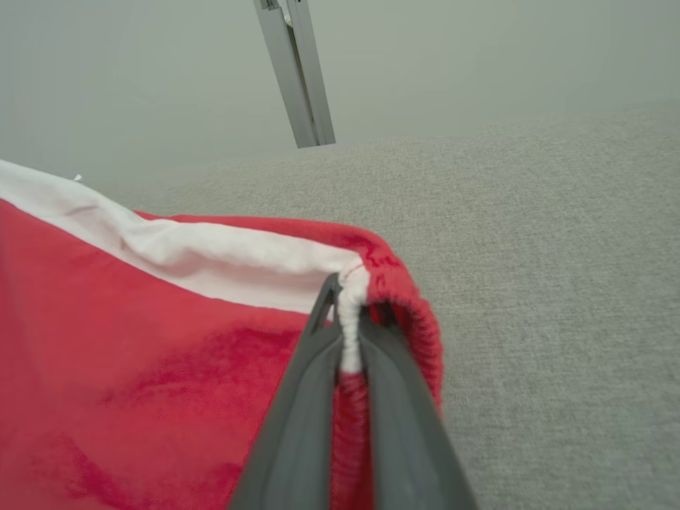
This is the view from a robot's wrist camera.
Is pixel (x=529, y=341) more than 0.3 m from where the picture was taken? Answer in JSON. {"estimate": false}
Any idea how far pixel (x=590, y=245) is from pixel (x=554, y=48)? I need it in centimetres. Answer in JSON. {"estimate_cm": 49.0}
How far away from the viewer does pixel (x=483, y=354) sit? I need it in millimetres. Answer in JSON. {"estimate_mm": 141}
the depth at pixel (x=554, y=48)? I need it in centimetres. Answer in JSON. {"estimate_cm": 50.7}
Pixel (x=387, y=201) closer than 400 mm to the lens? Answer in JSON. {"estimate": true}
